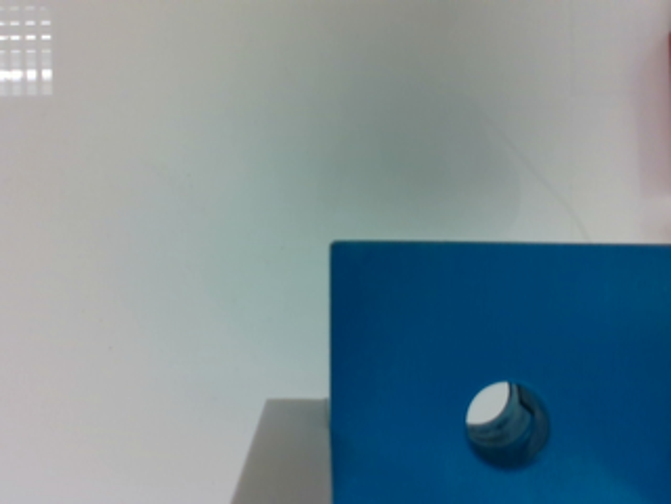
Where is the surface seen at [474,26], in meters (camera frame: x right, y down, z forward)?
(0.054, -0.088, 0.255)

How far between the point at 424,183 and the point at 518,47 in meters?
0.07

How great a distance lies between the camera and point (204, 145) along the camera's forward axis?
25.5 cm

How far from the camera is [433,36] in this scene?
0.26 m

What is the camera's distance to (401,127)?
255 mm

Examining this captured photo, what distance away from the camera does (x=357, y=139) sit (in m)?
0.26

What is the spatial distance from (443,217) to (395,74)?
0.195ft

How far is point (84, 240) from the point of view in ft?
0.84

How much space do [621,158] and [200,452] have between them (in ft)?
0.67

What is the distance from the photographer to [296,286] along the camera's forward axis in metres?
0.26

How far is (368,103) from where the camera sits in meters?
0.26

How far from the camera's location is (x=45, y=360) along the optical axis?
0.26 meters

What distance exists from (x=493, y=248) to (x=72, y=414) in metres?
0.19

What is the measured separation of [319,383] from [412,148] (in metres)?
0.10

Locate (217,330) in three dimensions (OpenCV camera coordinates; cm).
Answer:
(-4.8, 3.2, 25.8)

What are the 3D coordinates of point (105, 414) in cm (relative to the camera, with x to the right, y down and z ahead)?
(-9.3, 6.6, 26.0)

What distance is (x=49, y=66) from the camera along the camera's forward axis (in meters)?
0.25

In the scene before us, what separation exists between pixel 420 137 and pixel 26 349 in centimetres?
17.8
